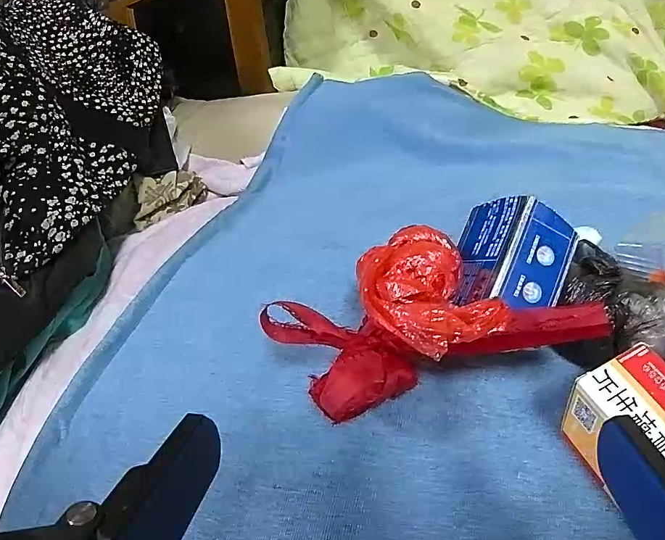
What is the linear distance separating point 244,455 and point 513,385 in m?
0.159

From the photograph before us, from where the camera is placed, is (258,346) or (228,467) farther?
(258,346)

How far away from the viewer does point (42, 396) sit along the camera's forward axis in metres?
0.311

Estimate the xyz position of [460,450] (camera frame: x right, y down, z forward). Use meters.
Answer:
(0.063, 0.093, 0.207)

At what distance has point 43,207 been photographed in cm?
37.7

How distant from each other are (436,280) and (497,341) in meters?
0.052

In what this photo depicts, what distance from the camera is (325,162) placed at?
1.932 feet

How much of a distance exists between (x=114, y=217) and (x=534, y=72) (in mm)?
770

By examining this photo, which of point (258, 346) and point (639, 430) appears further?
point (258, 346)

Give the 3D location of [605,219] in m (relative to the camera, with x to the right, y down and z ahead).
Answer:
(0.254, -0.051, 0.359)

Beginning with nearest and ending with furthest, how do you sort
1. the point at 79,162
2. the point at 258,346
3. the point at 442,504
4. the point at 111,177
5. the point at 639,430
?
the point at 639,430 < the point at 442,504 < the point at 258,346 < the point at 79,162 < the point at 111,177

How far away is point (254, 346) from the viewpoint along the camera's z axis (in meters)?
0.312

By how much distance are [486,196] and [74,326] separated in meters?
0.444

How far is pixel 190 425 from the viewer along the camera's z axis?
0.100 m

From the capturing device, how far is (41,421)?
286mm

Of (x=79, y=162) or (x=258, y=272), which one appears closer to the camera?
(x=258, y=272)

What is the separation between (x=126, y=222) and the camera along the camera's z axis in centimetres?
57.9

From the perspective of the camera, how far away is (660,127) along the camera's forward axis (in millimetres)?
685

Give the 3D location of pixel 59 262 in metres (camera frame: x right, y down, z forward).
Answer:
(-0.267, -0.011, 0.373)

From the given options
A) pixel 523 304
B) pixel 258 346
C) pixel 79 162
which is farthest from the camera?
pixel 79 162

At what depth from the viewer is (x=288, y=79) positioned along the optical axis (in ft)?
2.736

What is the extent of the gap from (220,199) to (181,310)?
0.275 m

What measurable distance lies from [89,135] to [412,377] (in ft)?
1.872
